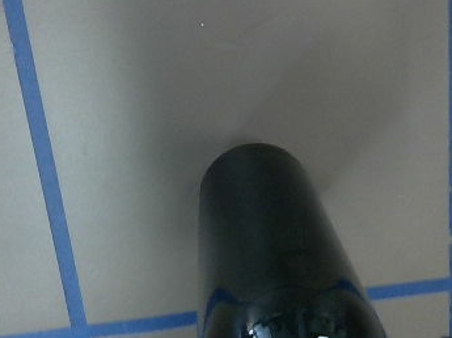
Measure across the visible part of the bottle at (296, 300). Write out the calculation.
Physical span: about 5.8 cm
Edge pixels: (201, 300), (367, 300)
Apparent span = 367 - 201 = 166 px
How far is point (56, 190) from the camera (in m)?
0.352
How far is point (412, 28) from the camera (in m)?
0.338
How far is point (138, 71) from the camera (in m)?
0.335
